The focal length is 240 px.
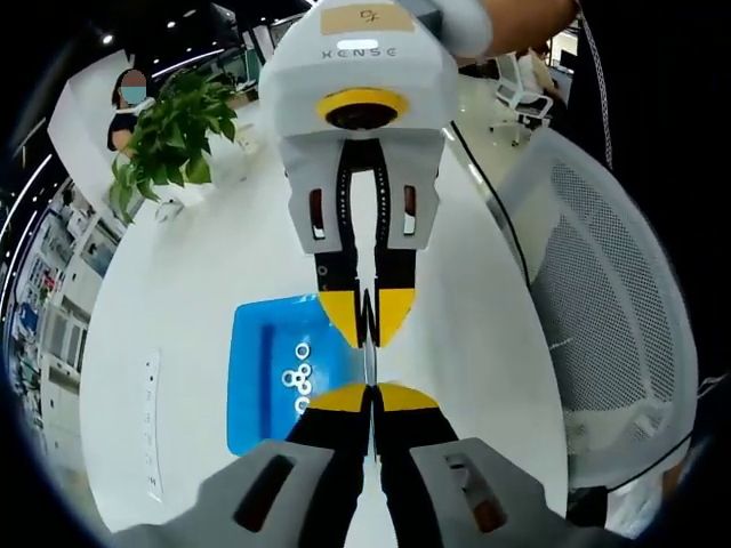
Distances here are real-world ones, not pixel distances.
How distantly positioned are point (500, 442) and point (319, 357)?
217 mm

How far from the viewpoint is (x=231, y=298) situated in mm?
316

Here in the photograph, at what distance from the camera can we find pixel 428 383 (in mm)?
221

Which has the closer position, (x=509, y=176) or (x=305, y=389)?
(x=305, y=389)

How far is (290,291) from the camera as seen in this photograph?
1.003 feet

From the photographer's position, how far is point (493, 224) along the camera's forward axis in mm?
315

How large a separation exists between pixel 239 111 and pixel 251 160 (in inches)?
39.66

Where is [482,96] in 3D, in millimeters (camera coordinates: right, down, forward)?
(1535, -2437, 2357)

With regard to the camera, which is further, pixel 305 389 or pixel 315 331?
pixel 315 331

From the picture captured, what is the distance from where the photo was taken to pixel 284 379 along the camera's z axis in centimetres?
23.9

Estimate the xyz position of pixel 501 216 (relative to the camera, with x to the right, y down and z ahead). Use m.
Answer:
(0.206, -0.091, 0.329)

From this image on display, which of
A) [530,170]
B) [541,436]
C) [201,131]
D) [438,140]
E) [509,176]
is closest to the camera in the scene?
[438,140]

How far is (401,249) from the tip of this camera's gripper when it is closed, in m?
0.074

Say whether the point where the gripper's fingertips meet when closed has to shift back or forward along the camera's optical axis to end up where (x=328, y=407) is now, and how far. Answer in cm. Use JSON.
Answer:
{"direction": "back", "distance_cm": 3.2}

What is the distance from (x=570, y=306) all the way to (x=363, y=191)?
0.362 m

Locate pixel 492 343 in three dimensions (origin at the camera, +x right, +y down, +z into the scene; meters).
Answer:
(0.133, 0.075, 0.230)

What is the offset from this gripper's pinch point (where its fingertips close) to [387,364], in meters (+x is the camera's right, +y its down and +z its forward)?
(0.015, 0.036, 0.123)

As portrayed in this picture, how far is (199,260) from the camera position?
37.6 centimetres

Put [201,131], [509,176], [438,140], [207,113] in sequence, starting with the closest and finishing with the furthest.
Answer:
[438,140], [509,176], [207,113], [201,131]

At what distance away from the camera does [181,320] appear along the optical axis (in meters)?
0.309

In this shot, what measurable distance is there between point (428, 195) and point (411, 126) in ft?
0.140

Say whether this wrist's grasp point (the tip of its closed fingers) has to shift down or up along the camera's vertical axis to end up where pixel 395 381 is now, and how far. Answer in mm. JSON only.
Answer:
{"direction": "down", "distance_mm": 51}

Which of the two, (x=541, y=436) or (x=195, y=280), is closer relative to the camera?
(x=541, y=436)

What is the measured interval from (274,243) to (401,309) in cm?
28.8

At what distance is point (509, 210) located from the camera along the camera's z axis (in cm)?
31.4

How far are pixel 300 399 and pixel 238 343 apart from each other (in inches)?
3.56

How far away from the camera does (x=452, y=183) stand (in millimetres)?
375
